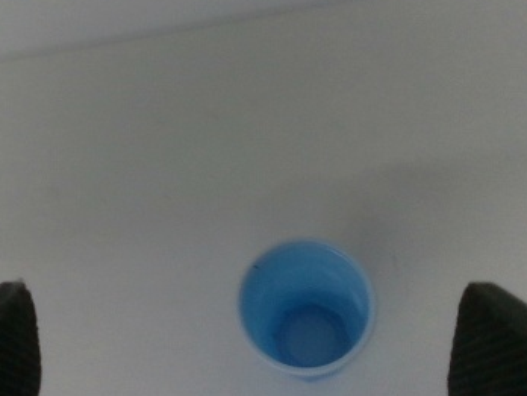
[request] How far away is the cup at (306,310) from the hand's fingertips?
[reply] The gap is 317 millimetres.
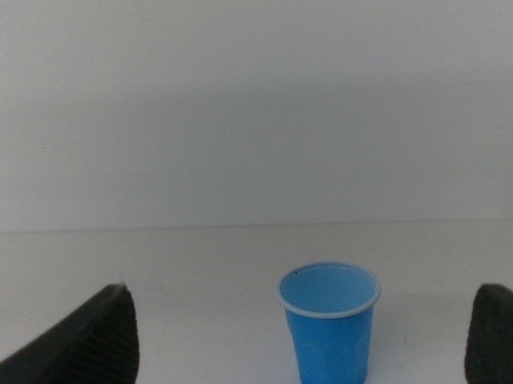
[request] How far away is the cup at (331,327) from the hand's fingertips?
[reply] The gap is 241 millimetres.
